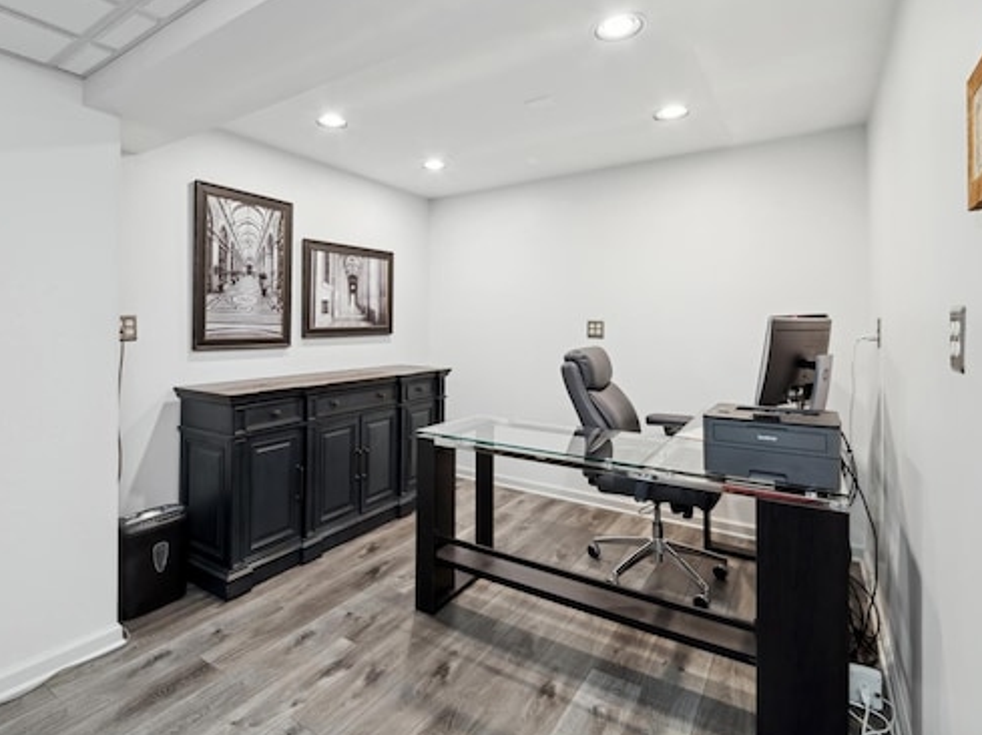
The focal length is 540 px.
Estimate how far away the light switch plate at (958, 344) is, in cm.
119.6
